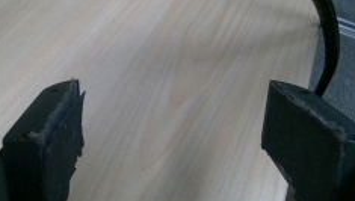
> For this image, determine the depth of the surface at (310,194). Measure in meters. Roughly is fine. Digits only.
0.08
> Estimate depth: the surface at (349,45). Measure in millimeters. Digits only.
1210
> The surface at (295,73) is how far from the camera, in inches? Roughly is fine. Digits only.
9
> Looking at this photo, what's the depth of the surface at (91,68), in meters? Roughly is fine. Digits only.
0.19
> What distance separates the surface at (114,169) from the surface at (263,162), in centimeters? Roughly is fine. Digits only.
8
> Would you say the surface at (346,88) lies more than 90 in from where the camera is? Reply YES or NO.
NO
